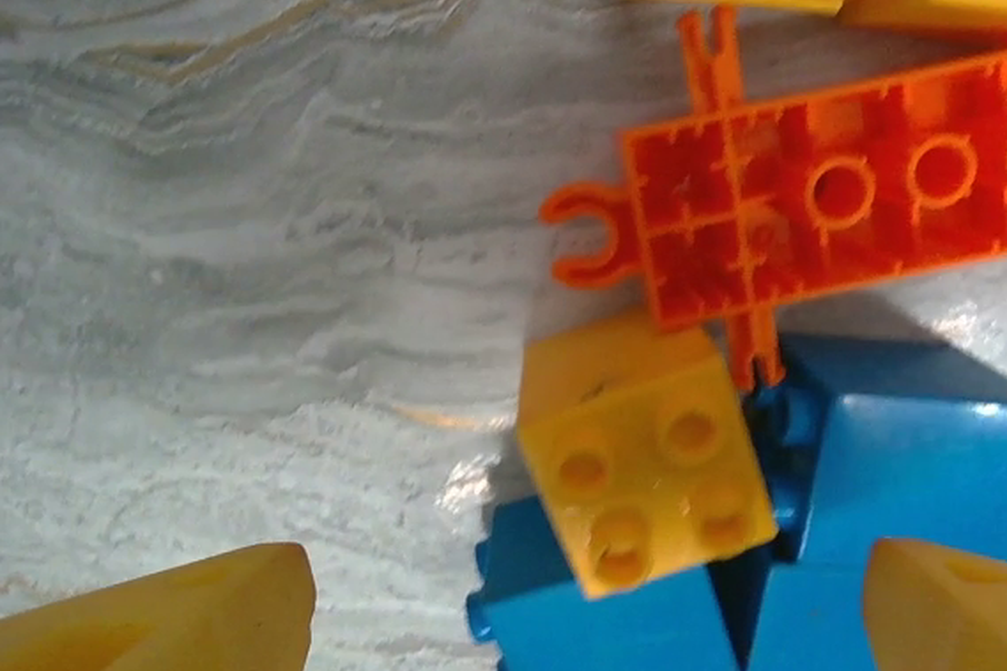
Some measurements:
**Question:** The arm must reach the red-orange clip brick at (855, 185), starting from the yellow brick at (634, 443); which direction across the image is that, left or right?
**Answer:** Right

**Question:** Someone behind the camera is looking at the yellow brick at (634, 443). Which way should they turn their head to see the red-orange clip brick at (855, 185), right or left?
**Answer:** Right

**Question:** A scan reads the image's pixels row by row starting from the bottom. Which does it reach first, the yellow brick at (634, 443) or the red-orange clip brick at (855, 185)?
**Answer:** The yellow brick

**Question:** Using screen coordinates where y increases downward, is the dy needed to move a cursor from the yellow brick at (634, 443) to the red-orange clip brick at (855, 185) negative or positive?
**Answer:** Negative

